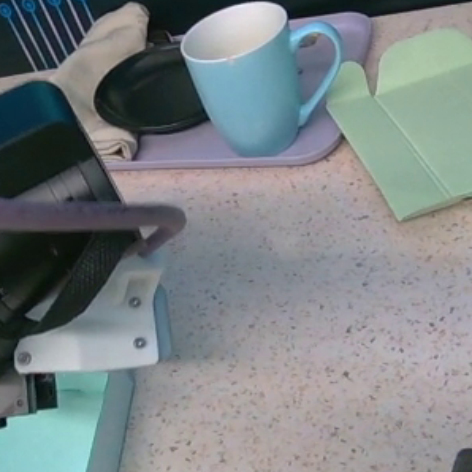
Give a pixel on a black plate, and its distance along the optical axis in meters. x=156, y=97, 0.61 m
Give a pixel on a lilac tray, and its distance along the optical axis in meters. x=298, y=144, 0.51 m
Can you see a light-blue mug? Yes.
